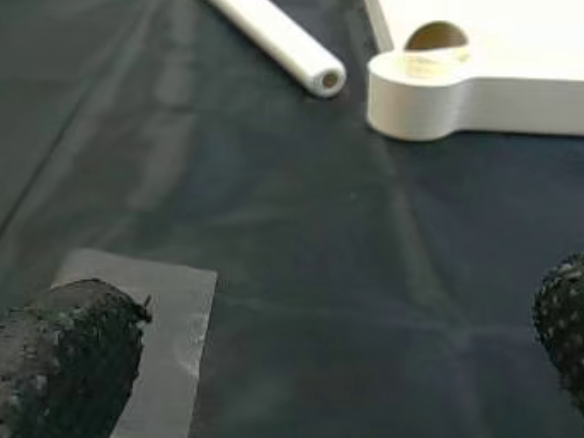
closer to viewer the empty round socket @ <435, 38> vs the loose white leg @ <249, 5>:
the empty round socket
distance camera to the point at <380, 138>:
38.0cm
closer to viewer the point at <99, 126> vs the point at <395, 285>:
the point at <395, 285>
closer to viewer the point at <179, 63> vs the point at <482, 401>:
the point at <482, 401>
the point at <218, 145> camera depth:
36.5cm
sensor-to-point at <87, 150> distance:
35.2cm
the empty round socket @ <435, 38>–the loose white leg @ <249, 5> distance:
14.9cm
